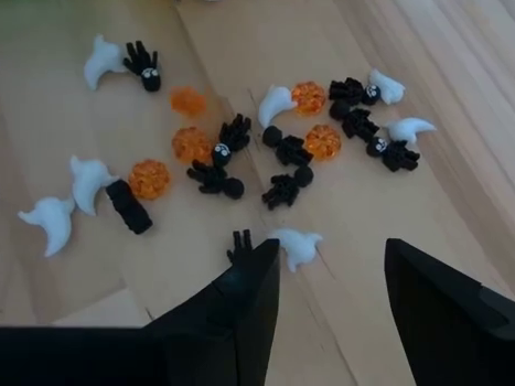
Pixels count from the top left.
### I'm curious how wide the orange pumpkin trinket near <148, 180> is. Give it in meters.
0.022 meters

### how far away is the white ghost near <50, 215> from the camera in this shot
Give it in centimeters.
19.5 centimeters

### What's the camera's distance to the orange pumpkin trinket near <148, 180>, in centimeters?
21.0 centimeters

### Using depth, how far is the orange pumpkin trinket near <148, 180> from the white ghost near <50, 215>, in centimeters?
5.4 centimeters

